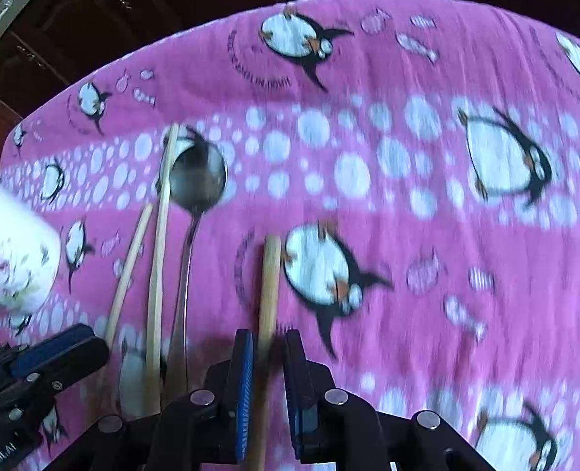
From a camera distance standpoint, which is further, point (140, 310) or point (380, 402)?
point (140, 310)

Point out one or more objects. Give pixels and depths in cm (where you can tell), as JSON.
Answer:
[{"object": "cloth", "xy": [477, 308], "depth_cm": 11.0}, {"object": "spoon", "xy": [197, 182], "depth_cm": 16.5}, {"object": "white floral cup", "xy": [1, 259]}]

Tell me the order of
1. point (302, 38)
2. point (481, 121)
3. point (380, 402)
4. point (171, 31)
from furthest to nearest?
point (171, 31)
point (302, 38)
point (481, 121)
point (380, 402)

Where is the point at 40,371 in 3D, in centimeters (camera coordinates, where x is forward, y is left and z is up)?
(9.5, 11.9, -6.3)

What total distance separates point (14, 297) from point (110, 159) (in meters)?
0.14

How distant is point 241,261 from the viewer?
0.486ft

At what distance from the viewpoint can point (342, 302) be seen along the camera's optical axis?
12.8 cm

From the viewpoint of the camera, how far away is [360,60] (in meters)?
0.14

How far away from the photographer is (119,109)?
0.675 ft

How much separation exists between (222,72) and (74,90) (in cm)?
17.8

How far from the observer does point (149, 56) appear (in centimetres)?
18.4

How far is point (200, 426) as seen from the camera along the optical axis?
63mm

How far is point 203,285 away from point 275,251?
0.04m

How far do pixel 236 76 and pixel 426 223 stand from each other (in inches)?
5.56

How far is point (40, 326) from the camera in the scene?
0.18m

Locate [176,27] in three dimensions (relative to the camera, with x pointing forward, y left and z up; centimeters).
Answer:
(56.4, 25.7, 51.7)

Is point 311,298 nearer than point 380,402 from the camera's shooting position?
No

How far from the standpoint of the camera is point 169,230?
0.17m
